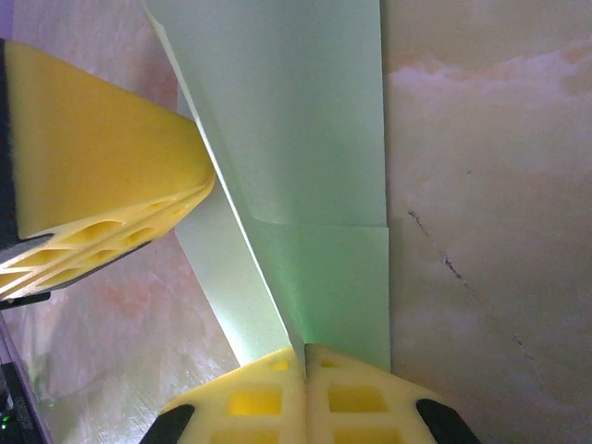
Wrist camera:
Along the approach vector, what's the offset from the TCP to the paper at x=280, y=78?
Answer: About 4.0cm.
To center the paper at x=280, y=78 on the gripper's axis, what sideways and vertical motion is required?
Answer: Left 0.7cm, up 6.7cm.
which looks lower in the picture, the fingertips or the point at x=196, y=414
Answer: The point at x=196, y=414.
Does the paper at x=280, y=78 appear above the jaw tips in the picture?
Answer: Yes.
